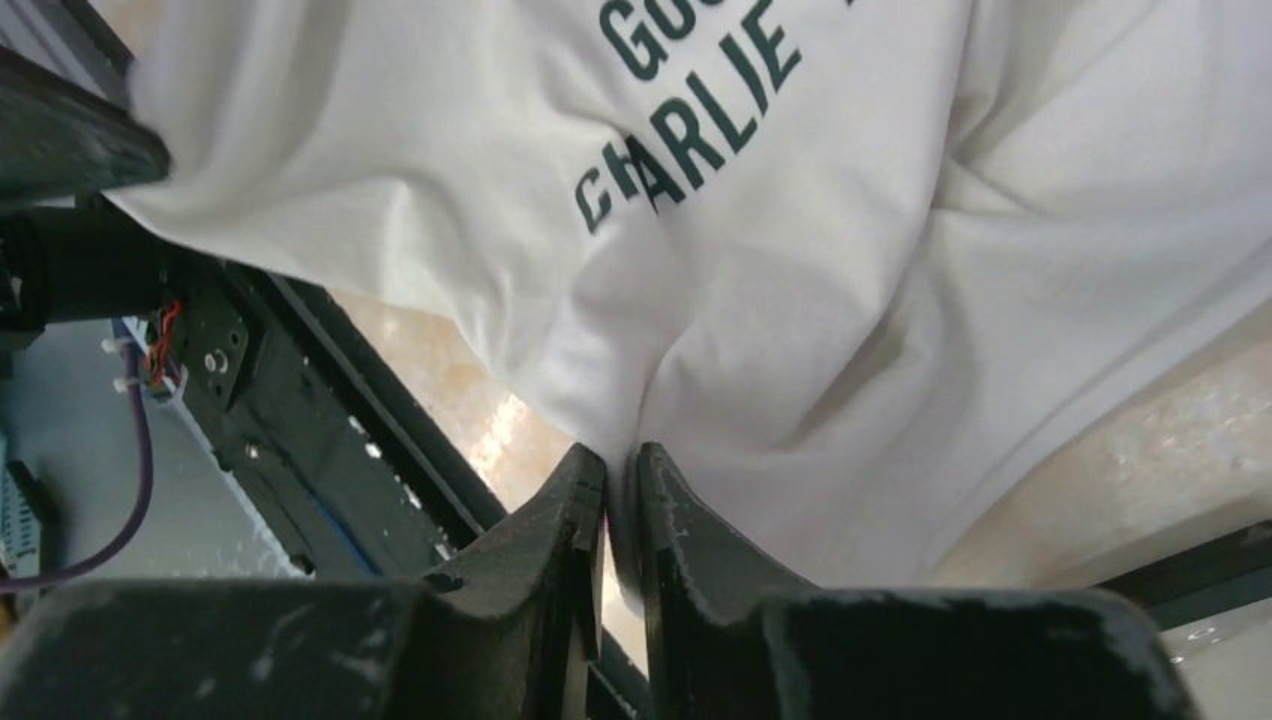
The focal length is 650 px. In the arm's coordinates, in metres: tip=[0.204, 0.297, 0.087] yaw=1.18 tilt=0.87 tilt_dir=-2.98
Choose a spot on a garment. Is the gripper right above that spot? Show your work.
Garment: pixel (824, 239)
Going straight down, the gripper lands at: (619, 453)
Offset right in the image ≈ 0.029 m
Offset up in the image ≈ 0.050 m
Image right, in the arm's axes = (cos(yaw), sin(yaw)) = (cos(1.18), sin(1.18)) = (0.381, 0.925)
Image up, in the arm's axes = (-sin(yaw), cos(yaw)) = (-0.925, 0.381)
Move = offset right * image right + offset up * image up = 0.029 * (0.381, 0.925) + 0.050 * (-0.925, 0.381) = (-0.035, 0.046) m
Goal = tip + move = (0.204, 0.297) + (-0.035, 0.046) = (0.169, 0.343) m
Distance to move = sqrt((-0.035)^2 + 0.046^2) = 0.058 m
Lined up (within 0.02 m)? 0.058 >= 0.02, so no
